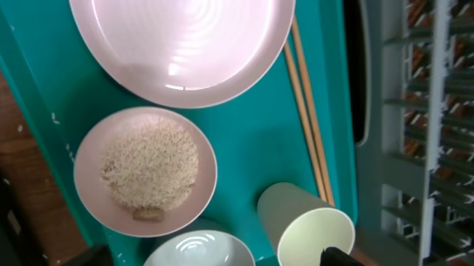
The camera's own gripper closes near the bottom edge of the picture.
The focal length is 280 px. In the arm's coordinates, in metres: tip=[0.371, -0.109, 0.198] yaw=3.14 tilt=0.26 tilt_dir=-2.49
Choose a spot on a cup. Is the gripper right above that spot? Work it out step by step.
Cup: at (306, 226)
Spot straight below the gripper: (174, 136)
Offset right in the image ≈ 0.122 m
Offset up in the image ≈ -0.085 m
Image right, in the arm's axes = (cos(yaw), sin(yaw)) = (cos(3.14), sin(3.14)) = (-1.000, 0.002)
Image up, in the arm's axes = (-sin(yaw), cos(yaw)) = (-0.002, -1.000)
Move = offset right × image right + offset up × image up = 0.122 × (-1.000, 0.002) + (-0.085) × (-0.002, -1.000) = (-0.122, 0.085) m
Target = tip + move = (0.371, -0.109) + (-0.122, 0.085) = (0.249, -0.024) m
Distance to move = √((-0.122)² + 0.085²) = 0.149 m
Lined up (within 0.02 m)? 0.149 ≥ 0.02, so no
